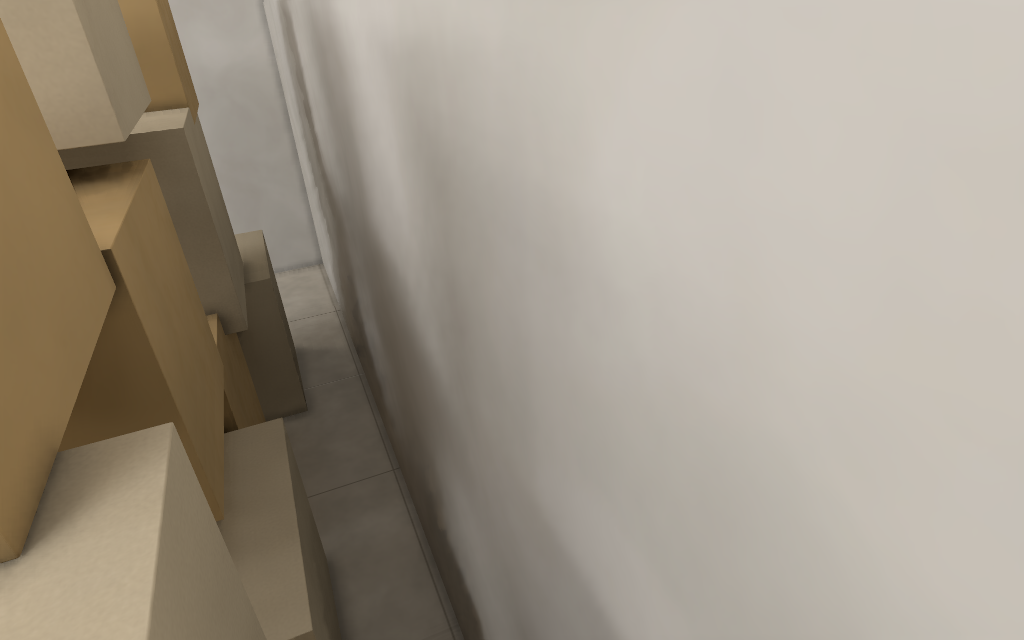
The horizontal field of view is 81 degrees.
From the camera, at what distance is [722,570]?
11.99 inches

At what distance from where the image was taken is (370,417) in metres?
2.181

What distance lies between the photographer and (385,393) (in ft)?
5.872

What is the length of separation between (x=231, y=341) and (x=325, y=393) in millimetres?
626

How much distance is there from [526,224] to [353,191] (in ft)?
3.249

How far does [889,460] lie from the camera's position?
0.196 m

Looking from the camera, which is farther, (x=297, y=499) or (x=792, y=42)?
(x=297, y=499)

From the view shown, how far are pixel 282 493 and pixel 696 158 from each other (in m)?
1.158

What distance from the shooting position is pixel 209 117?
2.879 metres

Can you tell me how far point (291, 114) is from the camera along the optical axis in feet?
9.181

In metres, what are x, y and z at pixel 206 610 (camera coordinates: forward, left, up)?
(0.469, 0.239, -0.227)

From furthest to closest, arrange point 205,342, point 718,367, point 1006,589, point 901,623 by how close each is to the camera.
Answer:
point 205,342, point 718,367, point 901,623, point 1006,589

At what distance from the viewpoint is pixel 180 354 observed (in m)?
0.972

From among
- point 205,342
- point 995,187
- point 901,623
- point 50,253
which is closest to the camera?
point 995,187

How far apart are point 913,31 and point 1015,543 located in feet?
0.462

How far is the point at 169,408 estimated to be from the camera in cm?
86.2

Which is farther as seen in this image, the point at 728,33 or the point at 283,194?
the point at 283,194

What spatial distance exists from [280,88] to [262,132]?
0.234 meters

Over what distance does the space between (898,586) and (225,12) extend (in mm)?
3255

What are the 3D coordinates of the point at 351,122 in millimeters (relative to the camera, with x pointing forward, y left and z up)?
(1112, 298, 366)

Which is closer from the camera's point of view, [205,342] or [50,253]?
[50,253]

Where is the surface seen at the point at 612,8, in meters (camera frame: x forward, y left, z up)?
(0.276, -0.046, 0.143)

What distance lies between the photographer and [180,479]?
492 mm
